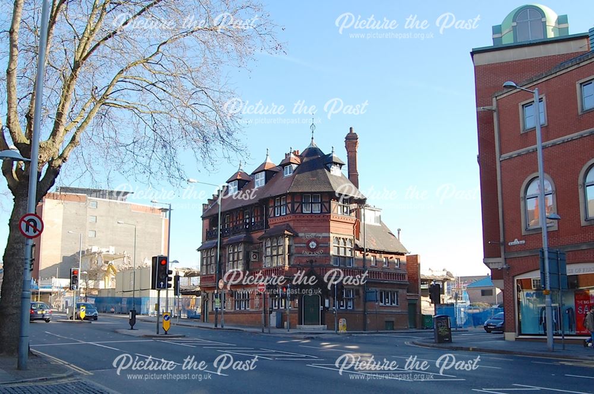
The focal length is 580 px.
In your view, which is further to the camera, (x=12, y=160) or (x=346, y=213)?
(x=346, y=213)

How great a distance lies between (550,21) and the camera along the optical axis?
3212 centimetres

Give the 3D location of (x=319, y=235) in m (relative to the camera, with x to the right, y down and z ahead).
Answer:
(1.72, 2.90, 43.22)

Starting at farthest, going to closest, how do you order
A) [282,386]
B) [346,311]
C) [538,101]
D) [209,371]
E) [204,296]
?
1. [204,296]
2. [346,311]
3. [538,101]
4. [209,371]
5. [282,386]

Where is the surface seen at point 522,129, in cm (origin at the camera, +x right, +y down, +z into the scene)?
(1038, -309, 2653)

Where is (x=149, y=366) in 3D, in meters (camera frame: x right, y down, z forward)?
(-3.88, 4.45, 15.13)

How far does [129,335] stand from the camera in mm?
27719

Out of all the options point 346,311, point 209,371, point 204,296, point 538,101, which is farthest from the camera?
point 204,296

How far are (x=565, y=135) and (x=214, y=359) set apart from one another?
1726cm

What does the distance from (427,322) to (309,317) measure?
14078mm

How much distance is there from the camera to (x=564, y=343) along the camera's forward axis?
2248 centimetres

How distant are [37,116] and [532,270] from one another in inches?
827

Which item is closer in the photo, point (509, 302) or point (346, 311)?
point (509, 302)

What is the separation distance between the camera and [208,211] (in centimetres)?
5538

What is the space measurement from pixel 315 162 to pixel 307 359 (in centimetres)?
3022

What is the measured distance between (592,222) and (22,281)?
67.0ft

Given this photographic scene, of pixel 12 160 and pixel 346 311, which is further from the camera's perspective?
pixel 346 311

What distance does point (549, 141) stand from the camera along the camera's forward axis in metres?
25.0

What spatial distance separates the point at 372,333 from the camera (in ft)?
134

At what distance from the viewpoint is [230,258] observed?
49656 mm

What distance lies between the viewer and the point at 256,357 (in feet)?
57.3

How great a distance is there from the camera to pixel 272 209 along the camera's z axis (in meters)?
46.1

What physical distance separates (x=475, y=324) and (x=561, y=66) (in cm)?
3624
